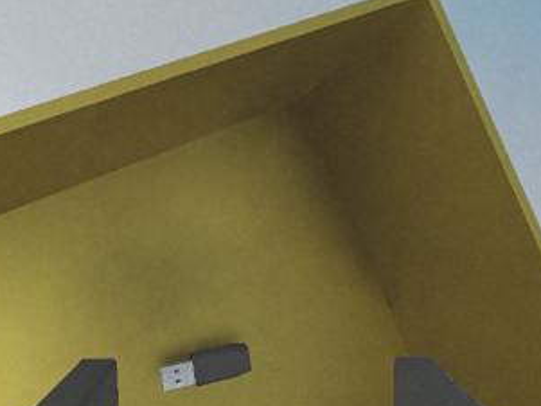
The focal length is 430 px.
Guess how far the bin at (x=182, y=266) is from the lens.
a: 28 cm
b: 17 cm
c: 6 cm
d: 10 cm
b: 17 cm
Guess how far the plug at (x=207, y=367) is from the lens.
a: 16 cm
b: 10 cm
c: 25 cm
a: 16 cm
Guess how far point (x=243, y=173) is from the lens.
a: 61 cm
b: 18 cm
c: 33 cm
b: 18 cm
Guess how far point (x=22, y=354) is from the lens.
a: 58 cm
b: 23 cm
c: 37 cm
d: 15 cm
d: 15 cm
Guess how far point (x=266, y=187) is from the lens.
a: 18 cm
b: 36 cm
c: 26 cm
a: 18 cm
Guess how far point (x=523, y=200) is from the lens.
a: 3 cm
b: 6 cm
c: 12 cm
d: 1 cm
c: 12 cm
